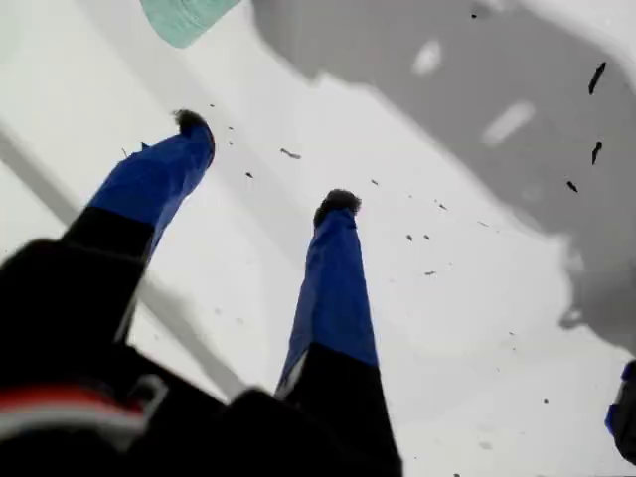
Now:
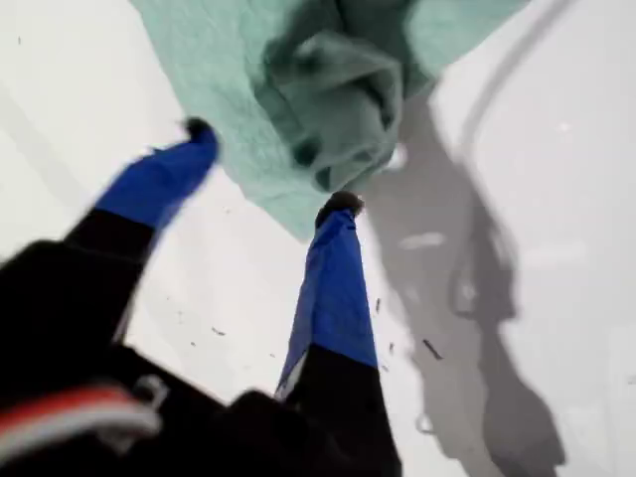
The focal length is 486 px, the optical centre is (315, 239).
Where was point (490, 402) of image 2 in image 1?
out of view
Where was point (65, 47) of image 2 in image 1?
out of view
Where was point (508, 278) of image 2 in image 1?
out of view
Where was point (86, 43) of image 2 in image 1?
out of view
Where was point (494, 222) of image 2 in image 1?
out of view
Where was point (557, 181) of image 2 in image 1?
out of view
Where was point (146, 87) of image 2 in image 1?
out of view
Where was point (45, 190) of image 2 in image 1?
out of view
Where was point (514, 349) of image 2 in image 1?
out of view
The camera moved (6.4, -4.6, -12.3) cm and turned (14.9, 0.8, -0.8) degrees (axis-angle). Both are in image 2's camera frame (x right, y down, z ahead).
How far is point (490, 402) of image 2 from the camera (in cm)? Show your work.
Match in image 1: out of view, so can't triangulate
Estimated depth ~ 30.4 cm
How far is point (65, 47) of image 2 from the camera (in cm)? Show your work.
Match in image 1: out of view, so can't triangulate
Estimated depth ~ 30.9 cm
